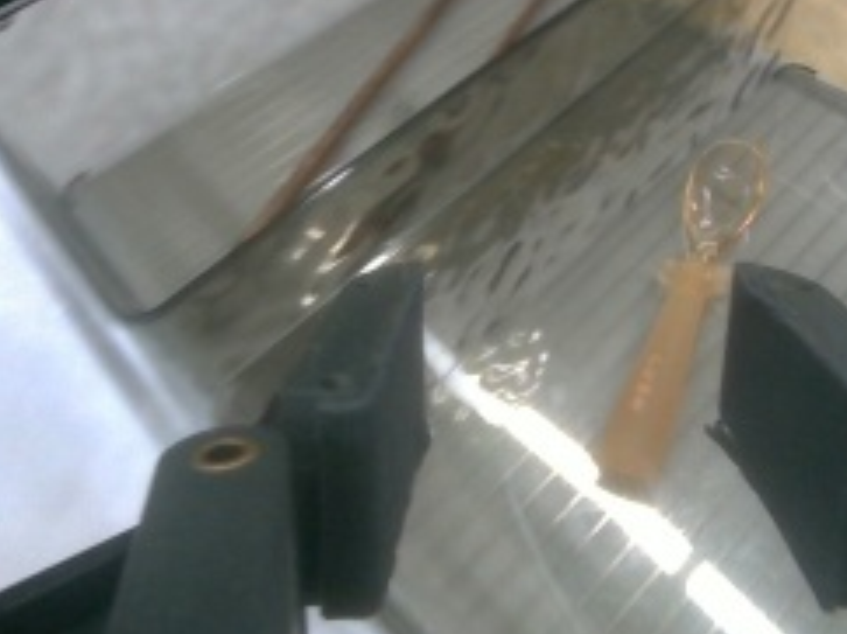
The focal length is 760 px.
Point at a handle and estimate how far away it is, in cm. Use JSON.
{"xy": [645, 418], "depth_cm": 23.6}
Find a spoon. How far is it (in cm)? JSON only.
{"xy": [722, 190], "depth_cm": 28.4}
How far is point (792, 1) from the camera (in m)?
0.292
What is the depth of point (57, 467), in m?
0.251
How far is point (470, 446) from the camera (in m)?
0.240
